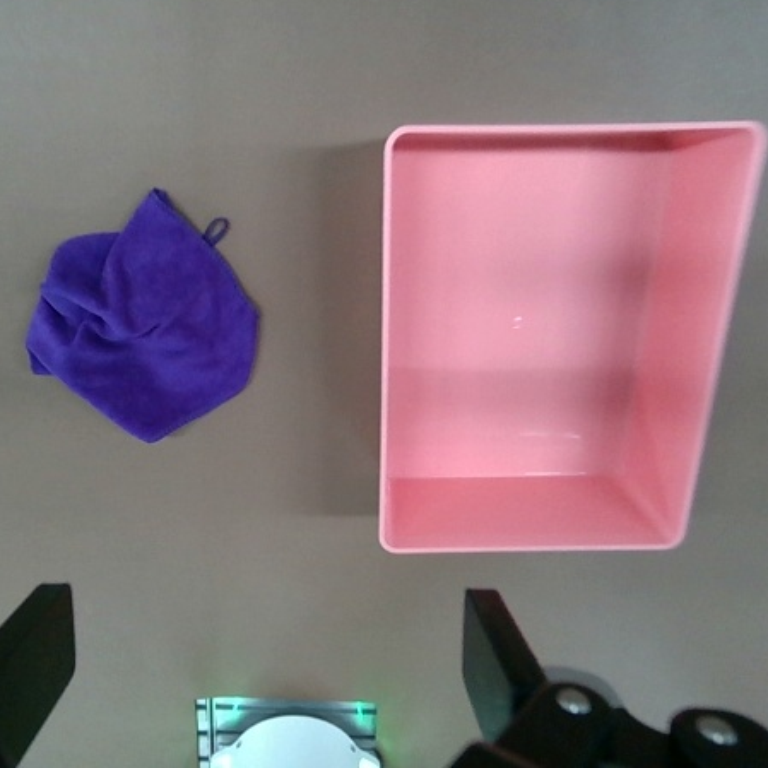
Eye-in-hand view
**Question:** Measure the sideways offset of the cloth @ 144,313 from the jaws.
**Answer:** Close to 12.8 centimetres left.

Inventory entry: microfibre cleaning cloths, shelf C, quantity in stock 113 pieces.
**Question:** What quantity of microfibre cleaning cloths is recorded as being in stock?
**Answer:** 113 pieces

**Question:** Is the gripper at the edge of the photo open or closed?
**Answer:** It is open.

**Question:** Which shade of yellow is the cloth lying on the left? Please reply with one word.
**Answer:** Purple

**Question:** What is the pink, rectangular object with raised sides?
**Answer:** It is an empty open-topped bin.

